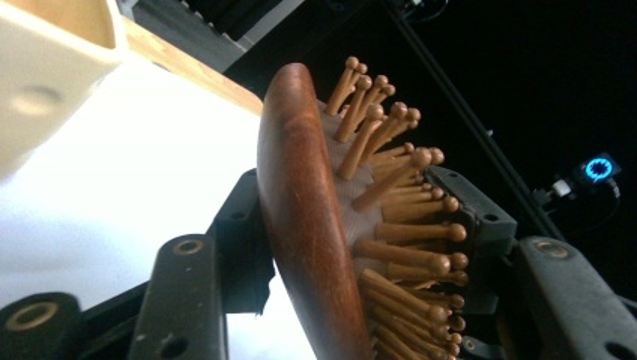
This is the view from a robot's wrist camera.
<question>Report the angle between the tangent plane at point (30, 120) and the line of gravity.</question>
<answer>Roughly 1°</answer>
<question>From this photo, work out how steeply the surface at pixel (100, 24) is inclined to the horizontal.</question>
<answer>Roughly 87°</answer>
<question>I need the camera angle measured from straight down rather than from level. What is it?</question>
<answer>Roughly 71°</answer>
